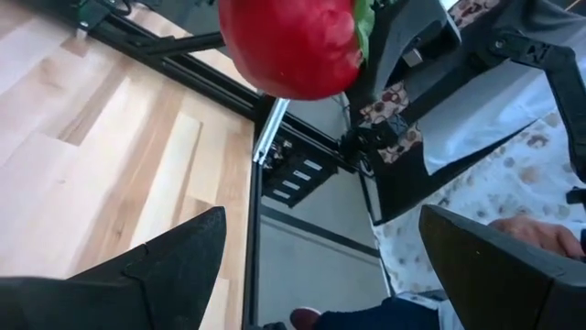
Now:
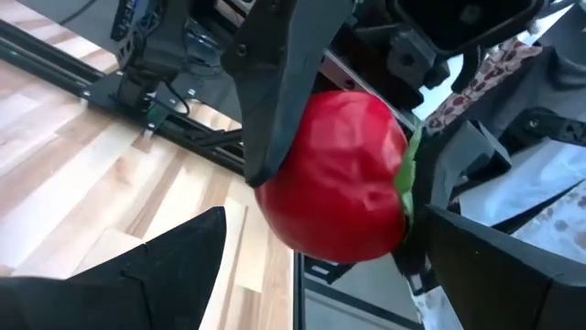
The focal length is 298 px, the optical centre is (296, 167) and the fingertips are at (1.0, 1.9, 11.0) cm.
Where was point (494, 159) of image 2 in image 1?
[445, 30]
